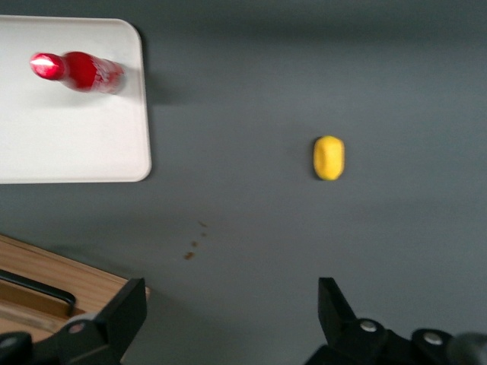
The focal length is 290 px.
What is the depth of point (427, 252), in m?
0.636
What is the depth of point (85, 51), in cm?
47.5
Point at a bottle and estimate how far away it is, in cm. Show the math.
Pixel: (81, 71)
Endpoints: (70, 88), (82, 53)
Span in the image = sqrt((82 - 70)^2 + (88 - 53)^2) = 37 px
Real span: about 4.7 cm
Depth = focal length * real span / span in the image = 290 * 4.7 / 37 = 36.8 cm
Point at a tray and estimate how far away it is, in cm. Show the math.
Pixel: (63, 134)
Endpoints: (75, 18), (75, 182)
Span in the image = 182 - 18 = 164 px
Real span: about 27.2 cm
Depth = focal length * real span / span in the image = 290 * 27.2 / 164 = 48.1 cm
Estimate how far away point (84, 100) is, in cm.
49.5
